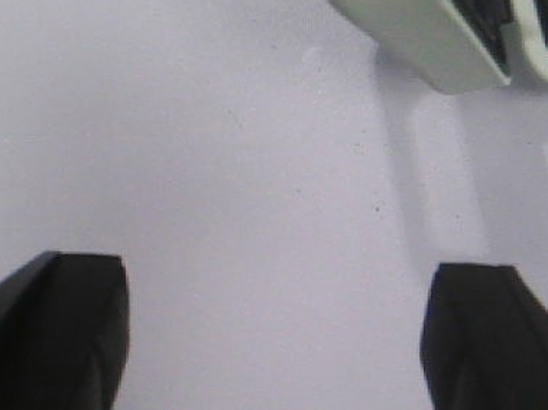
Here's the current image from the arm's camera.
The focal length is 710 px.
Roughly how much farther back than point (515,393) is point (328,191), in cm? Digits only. 32.8
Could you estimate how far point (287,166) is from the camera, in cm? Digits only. 42.3
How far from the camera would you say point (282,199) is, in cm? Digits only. 42.3
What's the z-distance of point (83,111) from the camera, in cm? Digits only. 47.1
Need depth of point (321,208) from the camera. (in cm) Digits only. 41.5
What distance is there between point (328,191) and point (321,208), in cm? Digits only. 1.1
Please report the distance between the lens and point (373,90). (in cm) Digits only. 41.1
